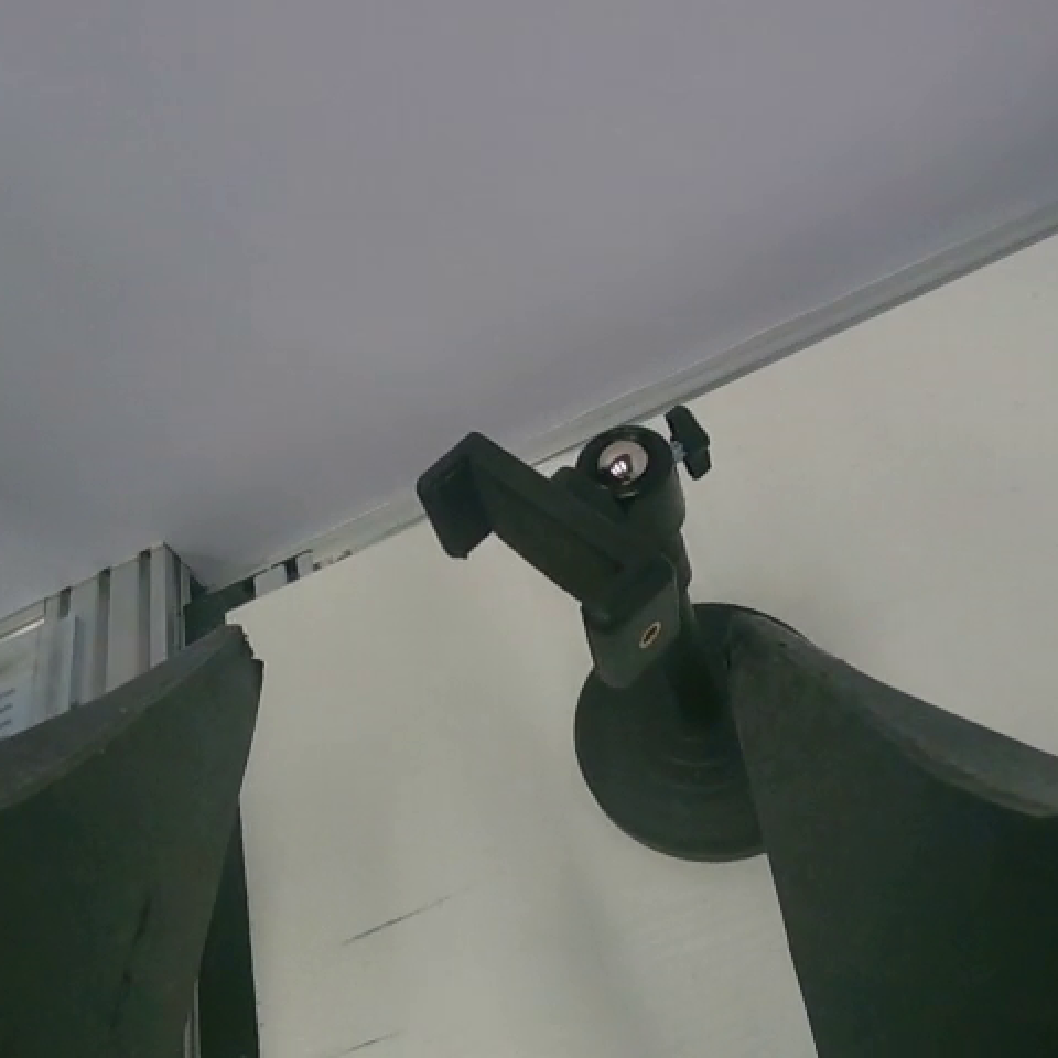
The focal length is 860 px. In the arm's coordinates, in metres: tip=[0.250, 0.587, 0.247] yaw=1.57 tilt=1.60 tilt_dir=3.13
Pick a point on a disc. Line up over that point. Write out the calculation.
Disc: at (666, 776)
Spot straight below the gripper: (690, 974)
Error right in the image ≈ 0.003 m
Error up in the image ≈ 0.069 m
Image right, in the arm's axes = (cos(yaw), sin(yaw)) = (cos(1.57), sin(1.57)) = (0.001, 1.000)
Image up, in the arm's axes = (-sin(yaw), cos(yaw)) = (-1.000, 0.001)
Move = error right × image right + error up × image up = 0.003 × (0.001, 1.000) + 0.069 × (-1.000, 0.001) = (-0.069, 0.003) m
New position = tip + move = (0.250, 0.587) + (-0.069, 0.003) = (0.181, 0.590) m
Distance to move = √((-0.069)² + 0.003²) = 0.069 m
Lined up already (within 0.02 m)? 0.069 ≥ 0.02, so no
